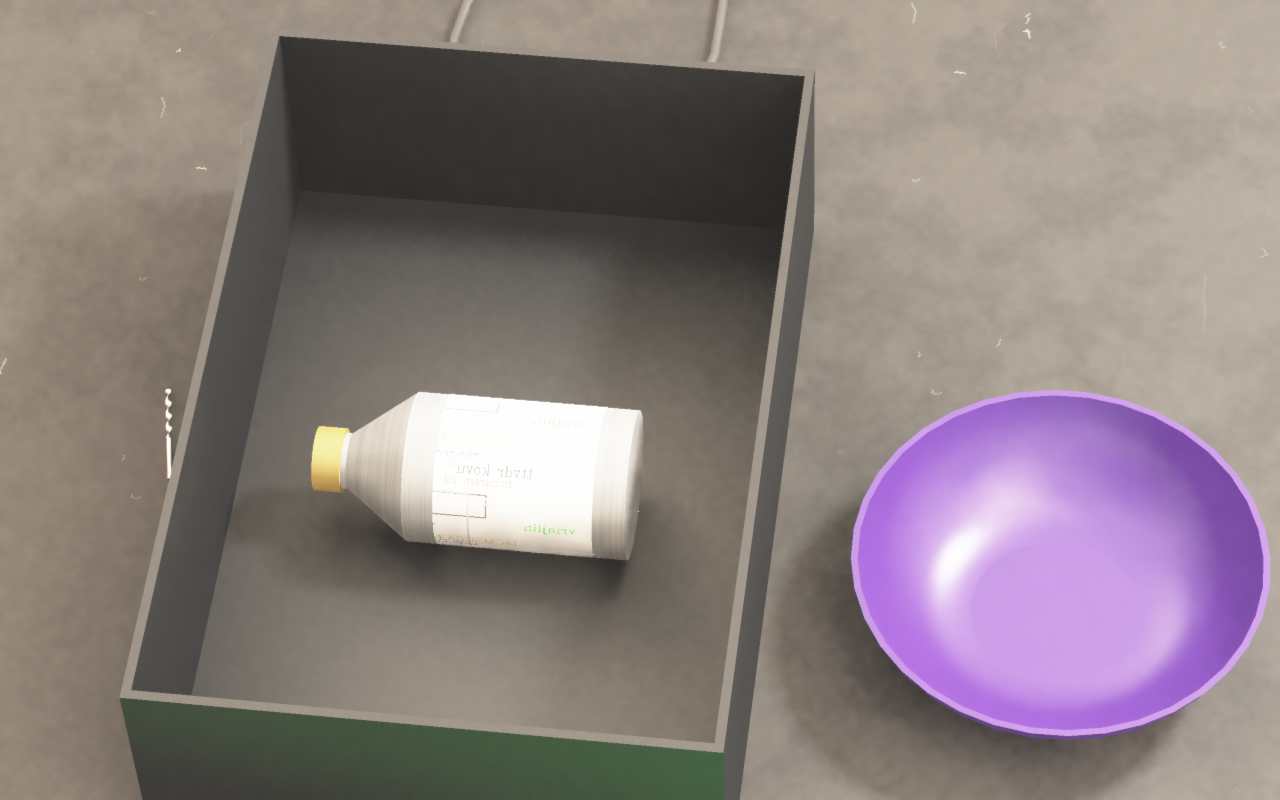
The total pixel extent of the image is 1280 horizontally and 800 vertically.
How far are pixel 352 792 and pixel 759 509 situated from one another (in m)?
0.219

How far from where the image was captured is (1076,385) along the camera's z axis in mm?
2166

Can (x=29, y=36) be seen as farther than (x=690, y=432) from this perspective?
Yes

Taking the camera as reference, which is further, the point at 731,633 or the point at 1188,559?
the point at 1188,559

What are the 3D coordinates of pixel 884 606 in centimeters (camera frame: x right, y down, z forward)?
(11.1, 9.4, 206.1)

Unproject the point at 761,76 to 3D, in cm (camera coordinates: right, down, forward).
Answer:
(5.7, -15.3, 213.3)

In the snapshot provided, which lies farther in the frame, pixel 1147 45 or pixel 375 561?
pixel 1147 45

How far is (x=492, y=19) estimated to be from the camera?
7.593 ft

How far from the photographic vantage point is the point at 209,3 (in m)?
2.326

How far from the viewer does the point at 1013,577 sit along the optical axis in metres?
2.096

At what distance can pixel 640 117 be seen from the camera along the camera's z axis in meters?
2.168

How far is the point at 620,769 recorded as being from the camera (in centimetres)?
193.0

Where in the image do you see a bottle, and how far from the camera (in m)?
(494, 473), 2.063 m

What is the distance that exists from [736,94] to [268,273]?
0.242 meters

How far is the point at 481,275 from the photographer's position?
2.212 m

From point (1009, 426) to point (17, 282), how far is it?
0.496 metres

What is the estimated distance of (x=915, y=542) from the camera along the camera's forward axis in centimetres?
209.3

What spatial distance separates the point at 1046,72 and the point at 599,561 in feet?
1.219
